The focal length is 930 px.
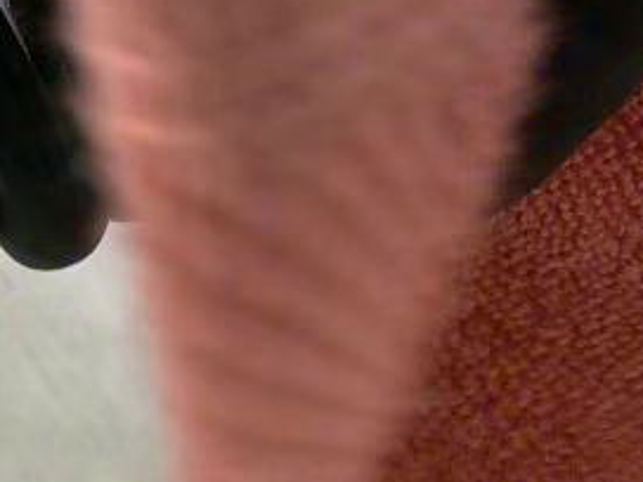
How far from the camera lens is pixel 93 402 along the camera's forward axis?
512mm

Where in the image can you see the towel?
(339, 178)

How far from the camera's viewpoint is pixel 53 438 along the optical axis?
51.1 cm

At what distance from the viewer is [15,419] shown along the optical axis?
1.679ft

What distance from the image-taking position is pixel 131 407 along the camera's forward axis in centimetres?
51.2

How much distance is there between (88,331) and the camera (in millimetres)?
520
